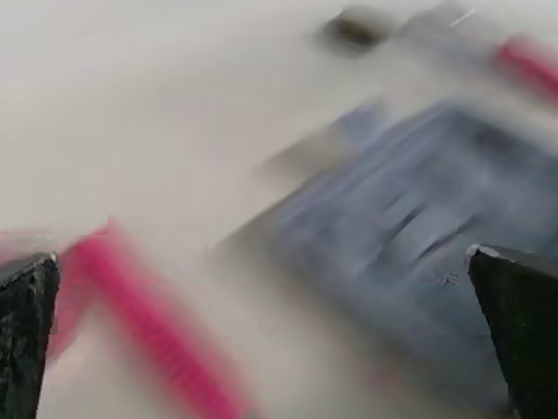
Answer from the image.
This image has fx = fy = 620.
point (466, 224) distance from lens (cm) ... 30
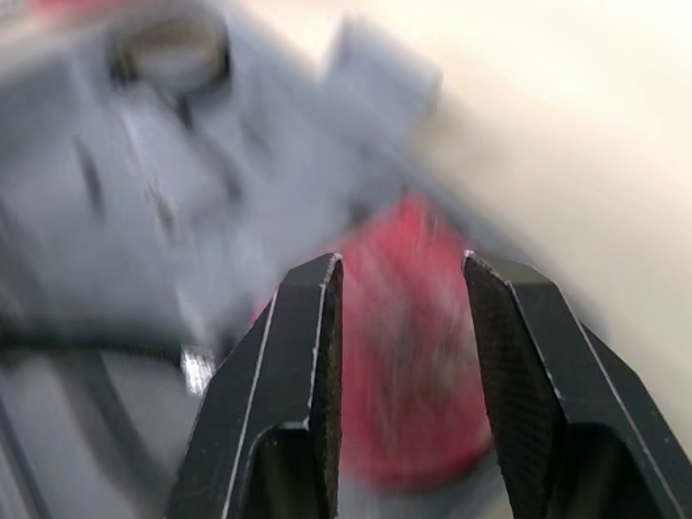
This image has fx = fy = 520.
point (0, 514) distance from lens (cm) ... 11
